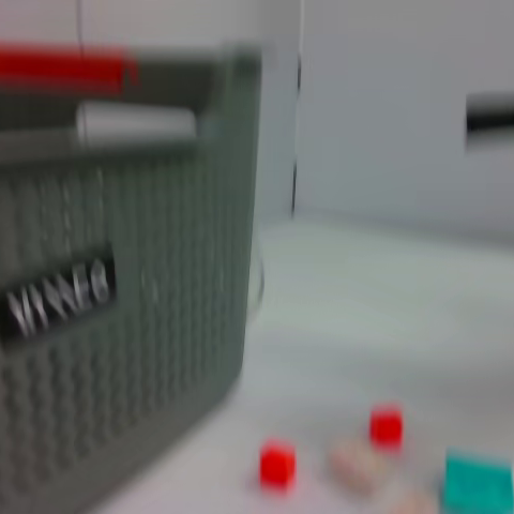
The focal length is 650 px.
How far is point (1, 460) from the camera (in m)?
0.237
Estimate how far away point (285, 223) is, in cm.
89.9
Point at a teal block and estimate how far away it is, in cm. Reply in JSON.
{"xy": [479, 484], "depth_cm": 31.0}
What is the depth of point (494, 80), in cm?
79.9
